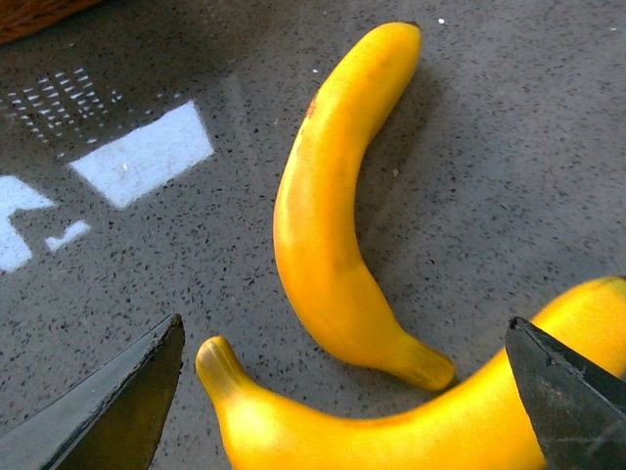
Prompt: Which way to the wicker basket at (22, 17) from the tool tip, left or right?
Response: left

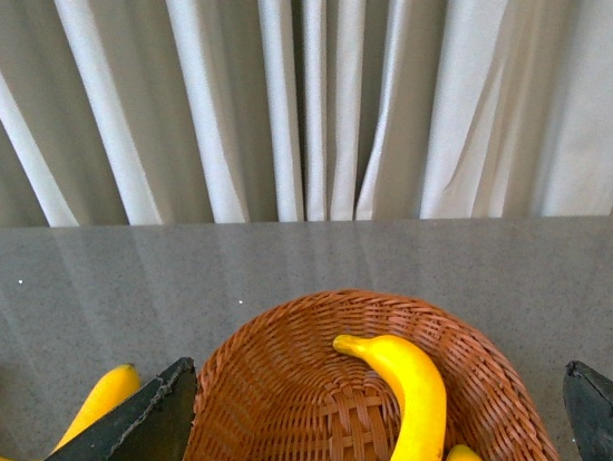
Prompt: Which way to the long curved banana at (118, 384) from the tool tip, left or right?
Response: left

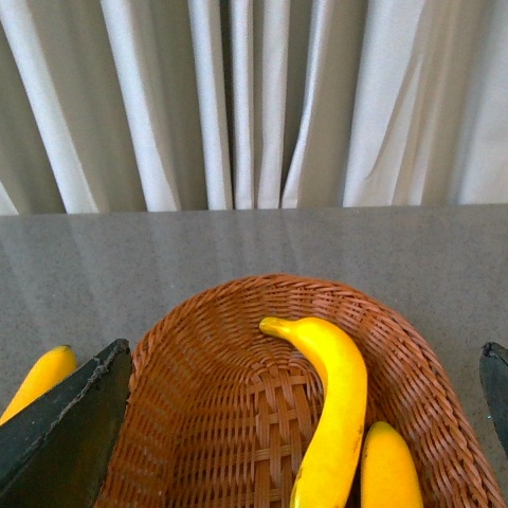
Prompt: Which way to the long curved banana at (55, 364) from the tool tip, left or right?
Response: left

